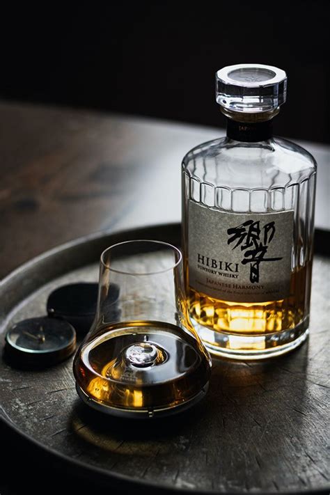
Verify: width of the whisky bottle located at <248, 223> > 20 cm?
nope

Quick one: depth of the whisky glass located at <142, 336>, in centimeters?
85.1 cm or so.

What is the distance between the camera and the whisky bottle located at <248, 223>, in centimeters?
It's 84.7 cm away.

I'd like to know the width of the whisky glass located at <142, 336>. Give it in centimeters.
My estimate is 8.1 cm.

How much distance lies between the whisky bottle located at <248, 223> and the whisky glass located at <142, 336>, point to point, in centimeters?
Best guess: 11.4 cm.

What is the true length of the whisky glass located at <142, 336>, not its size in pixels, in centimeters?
That's around 12.8 cm.

